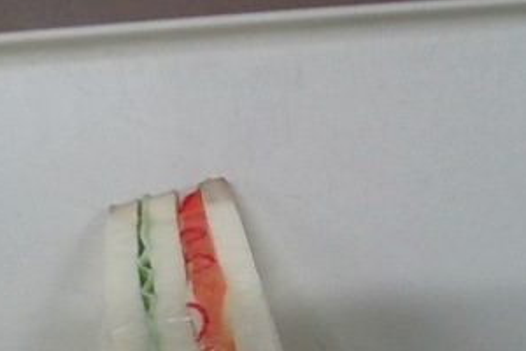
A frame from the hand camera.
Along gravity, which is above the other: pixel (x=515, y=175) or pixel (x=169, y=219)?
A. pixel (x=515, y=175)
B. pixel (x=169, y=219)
B

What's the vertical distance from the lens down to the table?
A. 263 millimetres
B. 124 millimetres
A

